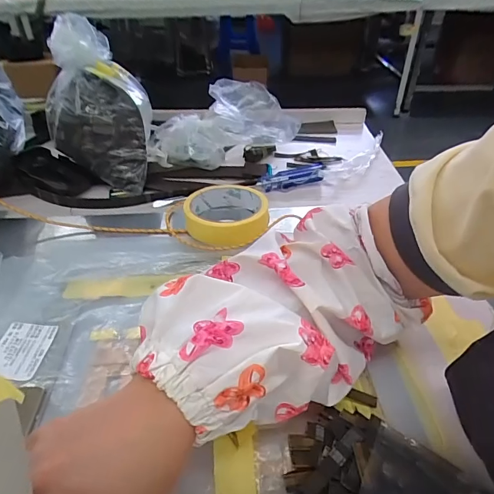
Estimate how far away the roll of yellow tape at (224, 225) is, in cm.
43.4
